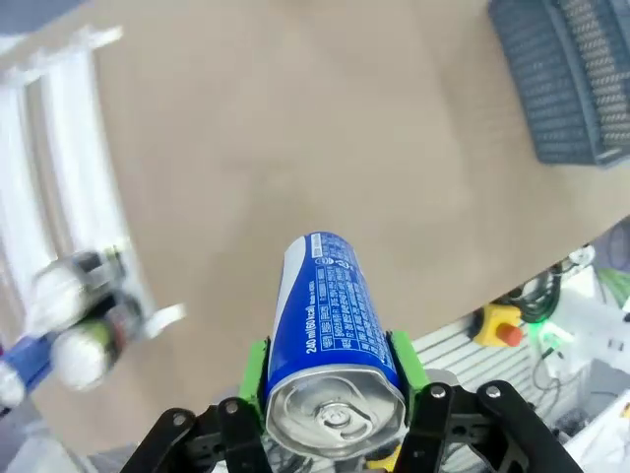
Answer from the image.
For this photo, is the spot at (117, 347) or the spot at (319, 314) closer to the camera?
A) the spot at (117, 347)
B) the spot at (319, 314)

B)

How much more depth does the spot at (518, 356) have than the spot at (42, 308)?
A) 45 centimeters
B) 97 centimeters
C) 21 centimeters

A)

Would the spot at (311, 156) be more than 20 centimeters from the camera in this shot?
A) Yes
B) No

A)

